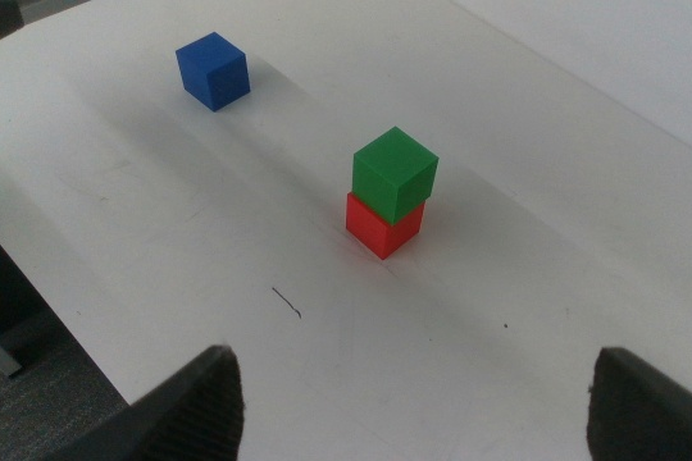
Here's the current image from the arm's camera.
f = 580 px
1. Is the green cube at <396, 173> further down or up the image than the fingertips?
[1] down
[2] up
2
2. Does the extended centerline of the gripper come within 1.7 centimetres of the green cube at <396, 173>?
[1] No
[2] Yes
1
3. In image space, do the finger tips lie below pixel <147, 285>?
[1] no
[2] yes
2
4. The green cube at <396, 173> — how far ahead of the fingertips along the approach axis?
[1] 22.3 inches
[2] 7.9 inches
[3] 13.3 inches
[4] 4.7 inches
3
